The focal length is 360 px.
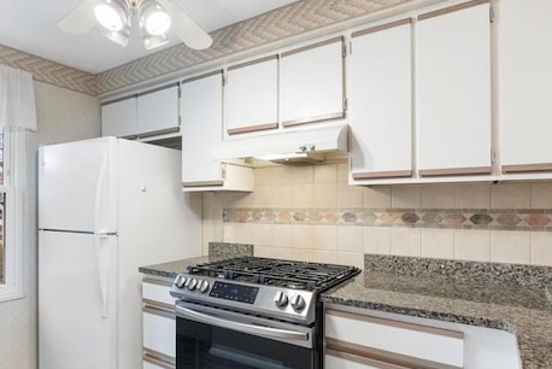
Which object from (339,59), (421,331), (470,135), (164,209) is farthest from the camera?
(164,209)

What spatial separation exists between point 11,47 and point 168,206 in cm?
151

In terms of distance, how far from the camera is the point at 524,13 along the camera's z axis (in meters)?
1.49

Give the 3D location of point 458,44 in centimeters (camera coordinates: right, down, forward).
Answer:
(80, -61, 162)

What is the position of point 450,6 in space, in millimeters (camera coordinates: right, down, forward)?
(769, -783, 1644)

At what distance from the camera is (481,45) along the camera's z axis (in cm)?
157

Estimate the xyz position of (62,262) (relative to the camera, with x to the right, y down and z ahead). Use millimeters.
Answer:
(-1394, 509, 2271)

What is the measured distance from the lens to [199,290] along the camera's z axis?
1774 millimetres

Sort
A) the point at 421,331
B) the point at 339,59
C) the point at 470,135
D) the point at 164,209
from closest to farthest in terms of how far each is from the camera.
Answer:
the point at 421,331
the point at 470,135
the point at 339,59
the point at 164,209

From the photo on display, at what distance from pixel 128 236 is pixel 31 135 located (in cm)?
117

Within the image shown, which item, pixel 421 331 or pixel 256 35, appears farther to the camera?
pixel 256 35

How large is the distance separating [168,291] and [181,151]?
1.01 meters

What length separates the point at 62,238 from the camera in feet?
7.44

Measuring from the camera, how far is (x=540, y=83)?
1.45m

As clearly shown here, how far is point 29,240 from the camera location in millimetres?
2495

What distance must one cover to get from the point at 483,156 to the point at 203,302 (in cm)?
146

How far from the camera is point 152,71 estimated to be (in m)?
2.56

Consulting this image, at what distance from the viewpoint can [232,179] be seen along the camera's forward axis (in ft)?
7.71

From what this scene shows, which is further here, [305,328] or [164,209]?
[164,209]

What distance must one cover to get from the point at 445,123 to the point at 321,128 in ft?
1.95

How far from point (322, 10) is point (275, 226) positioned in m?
1.33

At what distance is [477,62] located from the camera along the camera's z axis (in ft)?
5.15

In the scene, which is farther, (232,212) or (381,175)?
(232,212)
